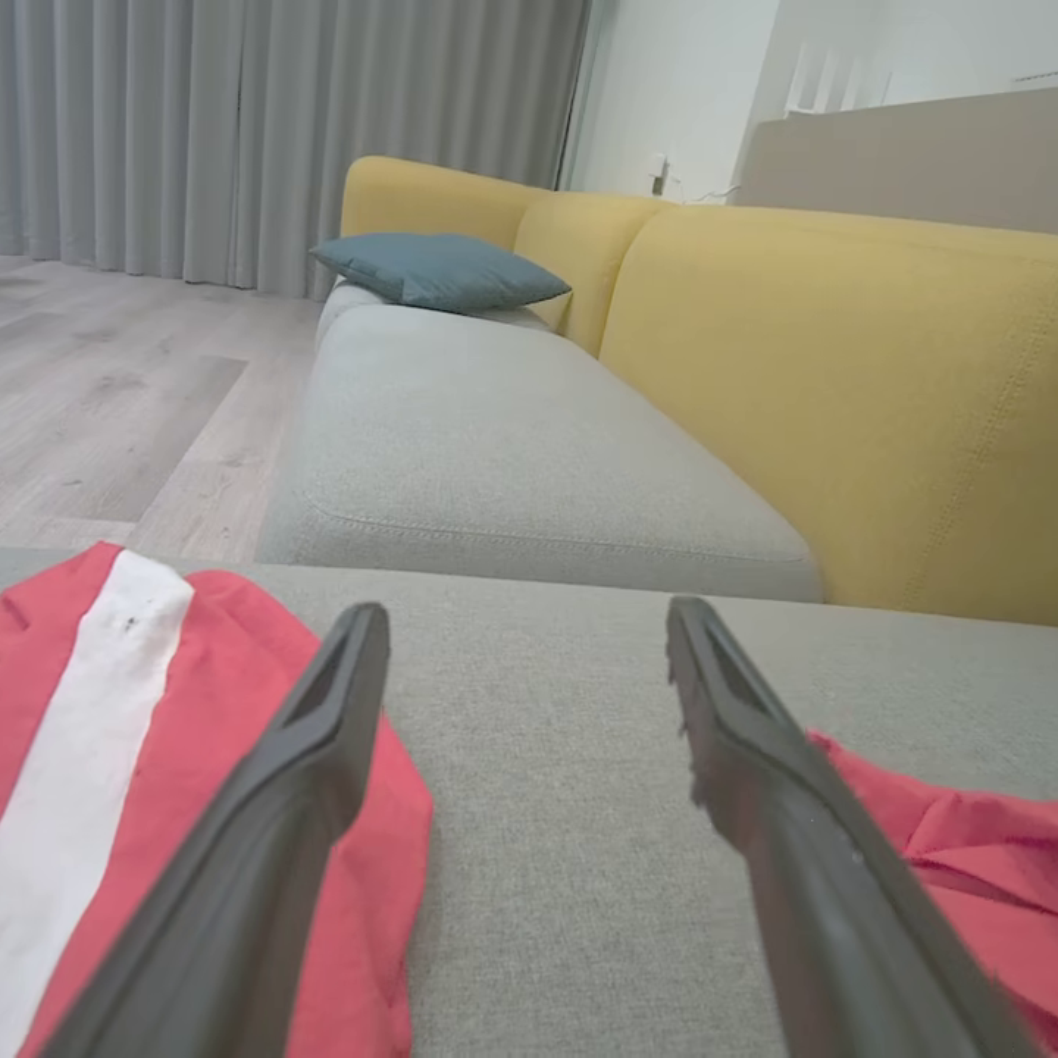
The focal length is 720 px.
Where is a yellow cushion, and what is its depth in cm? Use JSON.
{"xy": [957, 387], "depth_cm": 65.9}
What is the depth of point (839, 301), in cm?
83.5
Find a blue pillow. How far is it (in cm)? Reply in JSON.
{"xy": [447, 274], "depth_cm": 163.2}
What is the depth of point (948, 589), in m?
0.703
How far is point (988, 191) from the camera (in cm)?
102.4
